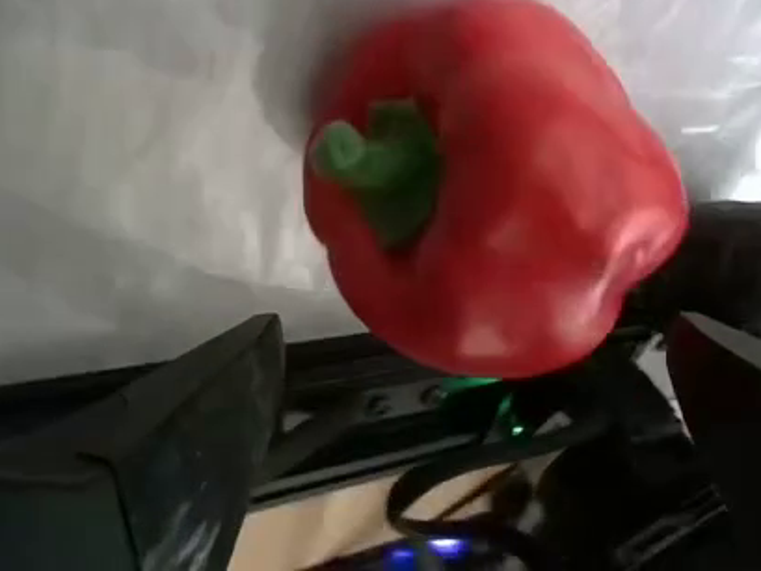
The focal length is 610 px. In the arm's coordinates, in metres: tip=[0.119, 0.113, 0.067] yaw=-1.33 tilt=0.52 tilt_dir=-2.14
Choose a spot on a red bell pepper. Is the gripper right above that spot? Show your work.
Red bell pepper: pixel (490, 181)
Where the gripper would land: (432, 261)
Error right in the image ≈ 0.013 m
Error up in the image ≈ 0.018 m
Image right, in the arm's axes = (cos(yaw), sin(yaw)) = (cos(-1.33), sin(-1.33)) = (0.238, -0.971)
Image up, in the arm's axes = (-sin(yaw), cos(yaw)) = (0.971, 0.238)
Move = error right * image right + error up * image up = 0.013 * (0.238, -0.971) + 0.018 * (0.971, 0.238) = (0.021, -0.008) m
Target = tip + move = (0.119, 0.113) + (0.021, -0.008) = (0.140, 0.105) m
Distance to move = sqrt(0.021^2 + (-0.008)^2) = 0.022 m
Lined up (within 0.02 m)? 0.022 >= 0.02, so no
